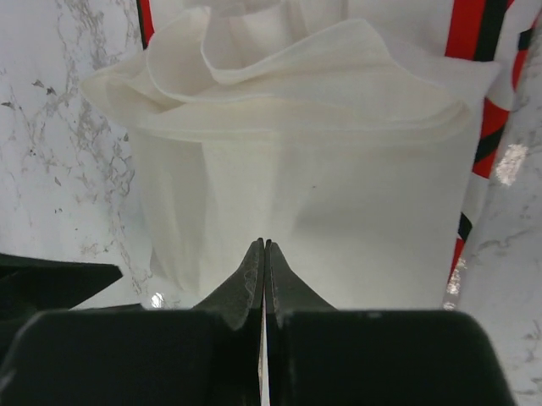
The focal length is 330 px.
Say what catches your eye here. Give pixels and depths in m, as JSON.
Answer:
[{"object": "white cloth", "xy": [322, 169], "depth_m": 0.157}]

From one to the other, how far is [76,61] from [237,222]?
189 millimetres

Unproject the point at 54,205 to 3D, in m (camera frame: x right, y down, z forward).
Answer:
(-0.225, 0.001, 0.344)

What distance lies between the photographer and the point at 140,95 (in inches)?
6.47

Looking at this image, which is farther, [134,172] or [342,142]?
[134,172]

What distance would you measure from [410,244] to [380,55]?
8.3 cm

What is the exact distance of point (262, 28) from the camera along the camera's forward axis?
14.0 centimetres

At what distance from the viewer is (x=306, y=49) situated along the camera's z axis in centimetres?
11.9

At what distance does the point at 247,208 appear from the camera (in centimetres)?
17.9

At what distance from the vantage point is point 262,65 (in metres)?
0.13

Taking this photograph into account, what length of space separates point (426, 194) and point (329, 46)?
0.243 ft

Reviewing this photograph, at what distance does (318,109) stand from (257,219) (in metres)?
0.07

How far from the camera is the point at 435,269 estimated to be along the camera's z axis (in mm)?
150

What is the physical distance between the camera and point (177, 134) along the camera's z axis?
0.551 feet

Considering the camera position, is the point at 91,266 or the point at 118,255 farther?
the point at 118,255

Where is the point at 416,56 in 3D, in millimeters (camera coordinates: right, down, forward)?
(51, -52, 115)

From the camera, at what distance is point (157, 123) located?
0.16 m

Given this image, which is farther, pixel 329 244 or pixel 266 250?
pixel 329 244
